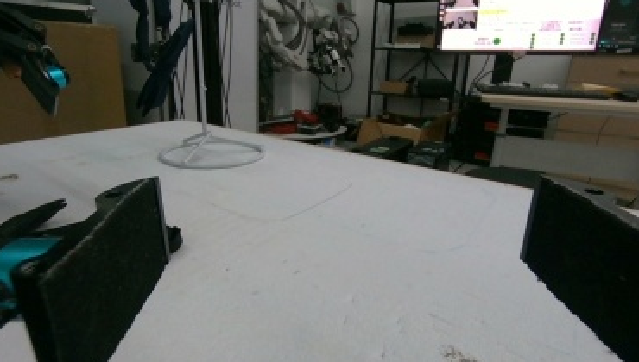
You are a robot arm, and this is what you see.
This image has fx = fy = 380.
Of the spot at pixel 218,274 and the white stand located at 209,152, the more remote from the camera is the white stand located at 209,152.
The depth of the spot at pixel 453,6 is 1588mm.
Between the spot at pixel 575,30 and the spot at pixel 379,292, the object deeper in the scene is the spot at pixel 575,30.
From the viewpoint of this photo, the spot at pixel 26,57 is 258mm away.
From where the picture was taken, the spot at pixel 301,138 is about 3275mm away.
